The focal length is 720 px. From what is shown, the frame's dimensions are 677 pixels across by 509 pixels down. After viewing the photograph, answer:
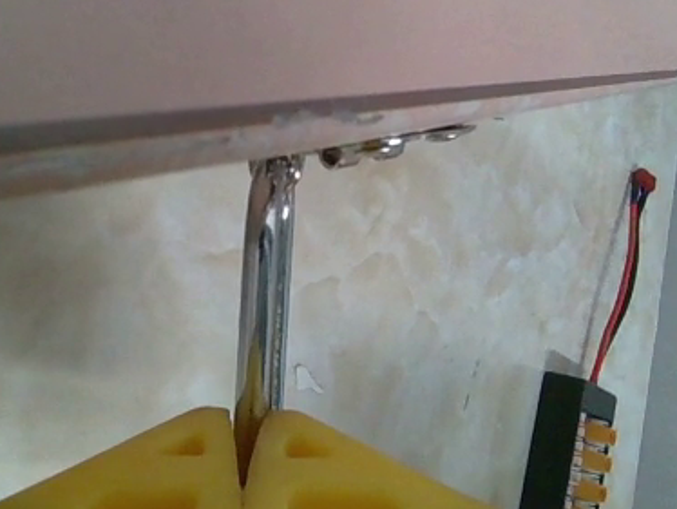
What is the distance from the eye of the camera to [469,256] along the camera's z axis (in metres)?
0.288

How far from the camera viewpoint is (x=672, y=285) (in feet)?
2.117

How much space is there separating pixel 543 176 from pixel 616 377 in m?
0.200

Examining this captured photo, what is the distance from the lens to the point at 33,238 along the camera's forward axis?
0.128 metres

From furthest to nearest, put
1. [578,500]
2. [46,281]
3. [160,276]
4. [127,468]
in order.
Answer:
[578,500] > [160,276] > [46,281] > [127,468]

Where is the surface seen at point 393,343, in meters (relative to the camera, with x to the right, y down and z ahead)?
(0.018, 0.029, 0.245)

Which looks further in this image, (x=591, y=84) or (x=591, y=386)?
(x=591, y=386)

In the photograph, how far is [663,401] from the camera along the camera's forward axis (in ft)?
2.072

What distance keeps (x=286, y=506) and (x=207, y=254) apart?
0.335ft

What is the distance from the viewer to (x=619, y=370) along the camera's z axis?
19.58 inches

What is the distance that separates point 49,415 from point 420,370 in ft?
0.505

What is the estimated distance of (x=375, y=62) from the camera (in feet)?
0.213

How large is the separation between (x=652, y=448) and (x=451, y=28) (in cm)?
62.8

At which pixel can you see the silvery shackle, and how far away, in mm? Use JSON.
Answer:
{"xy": [266, 274], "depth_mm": 90}

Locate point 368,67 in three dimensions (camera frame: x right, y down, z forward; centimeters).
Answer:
(0.3, -1.7, 6.4)

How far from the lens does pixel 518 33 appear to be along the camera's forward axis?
0.290 feet

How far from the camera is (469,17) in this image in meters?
0.078

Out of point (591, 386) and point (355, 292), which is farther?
point (591, 386)
